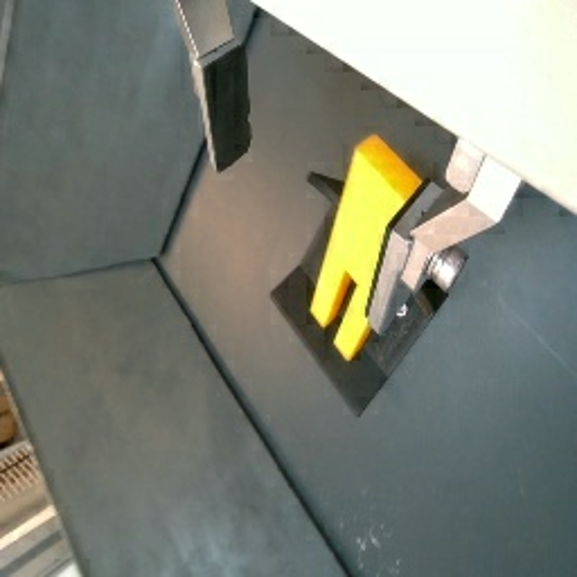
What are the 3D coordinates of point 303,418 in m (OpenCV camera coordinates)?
(0.023, 0.106, 0.382)

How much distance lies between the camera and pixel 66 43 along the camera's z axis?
0.37 meters

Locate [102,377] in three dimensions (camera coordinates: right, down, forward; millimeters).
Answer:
(-219, 82, 427)

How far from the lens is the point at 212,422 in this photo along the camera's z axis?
16.09 inches

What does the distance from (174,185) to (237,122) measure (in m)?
0.31

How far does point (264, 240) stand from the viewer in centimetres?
39.1

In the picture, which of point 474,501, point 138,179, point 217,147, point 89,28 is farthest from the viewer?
point 138,179

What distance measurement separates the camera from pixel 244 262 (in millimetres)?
408

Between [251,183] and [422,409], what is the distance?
0.25 m

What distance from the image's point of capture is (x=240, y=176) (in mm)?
401

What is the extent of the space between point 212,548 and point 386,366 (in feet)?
0.75

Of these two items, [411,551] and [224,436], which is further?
[224,436]

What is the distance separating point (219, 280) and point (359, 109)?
0.22 metres

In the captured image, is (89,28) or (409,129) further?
(89,28)

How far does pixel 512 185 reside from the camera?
8.4cm

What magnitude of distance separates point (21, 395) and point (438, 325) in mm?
468

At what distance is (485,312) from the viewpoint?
0.28m

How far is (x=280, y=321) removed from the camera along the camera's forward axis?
1.272 feet

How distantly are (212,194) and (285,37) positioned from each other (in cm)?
15.4

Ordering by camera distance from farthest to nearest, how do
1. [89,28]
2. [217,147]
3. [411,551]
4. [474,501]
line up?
[89,28] → [411,551] → [474,501] → [217,147]

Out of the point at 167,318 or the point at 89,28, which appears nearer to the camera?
the point at 89,28

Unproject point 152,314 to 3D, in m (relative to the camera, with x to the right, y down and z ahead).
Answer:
(-0.169, 0.025, 0.458)

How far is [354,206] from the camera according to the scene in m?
0.24
